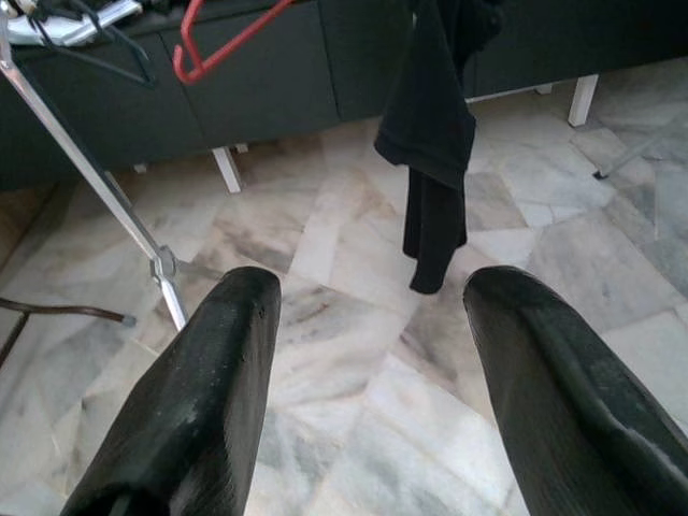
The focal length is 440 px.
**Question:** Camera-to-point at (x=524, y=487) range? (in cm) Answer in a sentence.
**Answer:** That's 7.7cm.

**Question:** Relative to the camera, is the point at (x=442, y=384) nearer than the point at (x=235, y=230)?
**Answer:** Yes.

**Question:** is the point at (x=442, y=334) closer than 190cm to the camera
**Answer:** Yes.

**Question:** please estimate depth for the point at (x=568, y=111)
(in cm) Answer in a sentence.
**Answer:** The point at (x=568, y=111) sits about 139.0cm away.

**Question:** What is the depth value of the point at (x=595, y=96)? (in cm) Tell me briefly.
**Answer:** 141.8cm, roughly.

